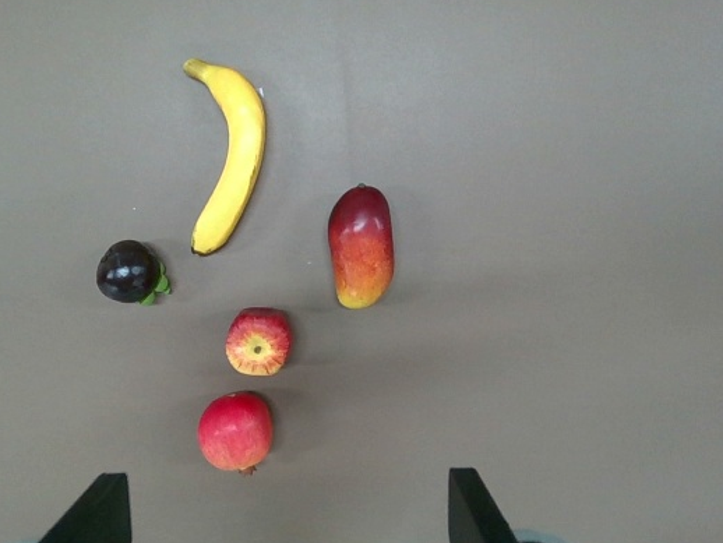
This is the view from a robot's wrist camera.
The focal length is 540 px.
Operator: Tell me: left or right, which way does the apple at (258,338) have to move in this photo to be in line with the gripper?
Robot: right
Operator: which direction should the gripper slide sideways so it gets farther from the banana?
Robot: right
Operator: Which vertical direction in the frame gets the apple over to the banana?
Robot: up
